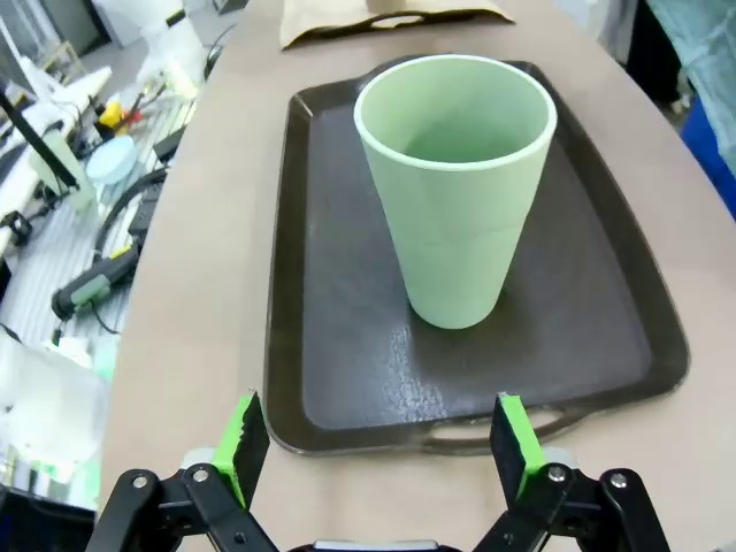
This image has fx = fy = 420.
Of point column 413, row 376 and point column 645, row 136, the one farther from the camera is point column 645, row 136.
From the viewpoint, point column 654, row 191 is farther than point column 466, row 360 by approximately 5.6 cm.
In camera coordinates, point column 534, row 281 has a depth of 29.3 cm.
The depth of point column 598, row 62 is 45.1 cm.
Point column 466, row 360 and point column 598, row 62 are 46.4 cm apart.
Point column 507, row 362 has a depth from the camera of 26.5 cm.
